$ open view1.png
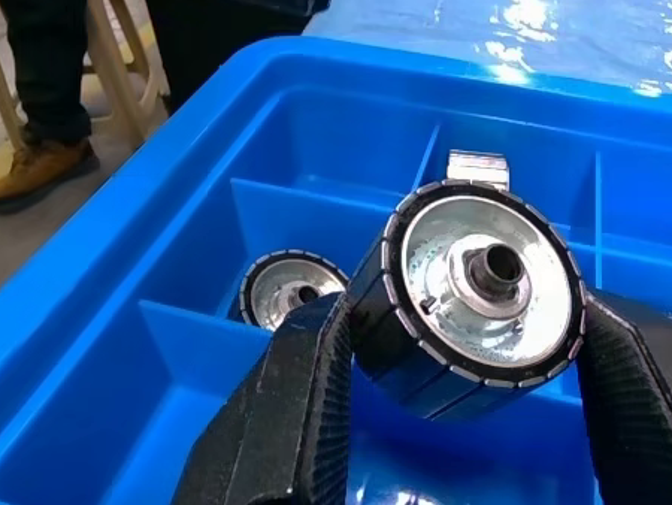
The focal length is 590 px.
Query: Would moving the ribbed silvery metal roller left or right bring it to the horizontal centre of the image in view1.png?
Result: Left.
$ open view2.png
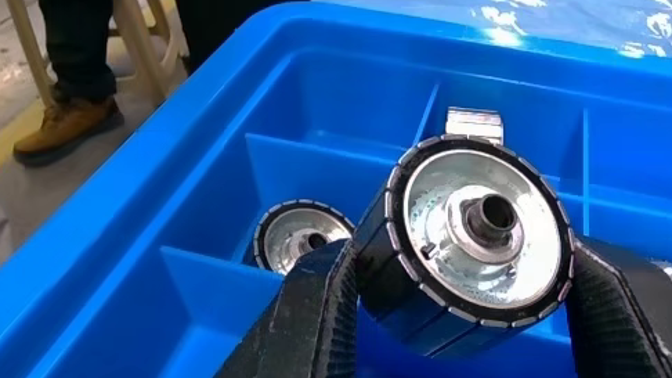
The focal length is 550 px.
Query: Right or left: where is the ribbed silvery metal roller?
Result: Right.
